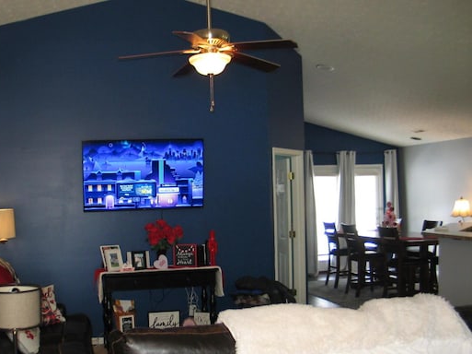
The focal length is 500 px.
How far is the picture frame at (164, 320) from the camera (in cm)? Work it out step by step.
Edge pixels: (148, 320), (179, 319)
Physical span ≈ 33.6 cm
Span in pixels = √((179 − 148)² + (320 − 319)²) = 31 px
Depth = focal length × physical span / span in pixels = 500 × 33.6 / 31 = 541.9 cm
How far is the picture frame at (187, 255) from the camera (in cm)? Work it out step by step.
Edge pixels: (173, 255), (197, 255)
Physical span ≈ 24.2 cm
Span in pixels = 197 − 173 = 24 px
Depth = focal length × physical span / span in pixels = 500 × 24.2 / 24 = 504.2 cm
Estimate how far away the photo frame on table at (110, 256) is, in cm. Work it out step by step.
Edge pixels: (111, 244), (111, 270)
Physical span ≈ 26.3 cm
Span in pixels = 270 − 244 = 26 px
Depth = focal length × physical span / span in pixels = 500 × 26.3 / 26 = 505.8 cm
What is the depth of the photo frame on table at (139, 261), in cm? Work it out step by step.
Edge pixels: (130, 260), (149, 260)
Physical span ≈ 19.2 cm
Span in pixels = 149 − 130 = 19 px
Depth = focal length × physical span / span in pixels = 500 × 19.2 / 19 = 505.3 cm
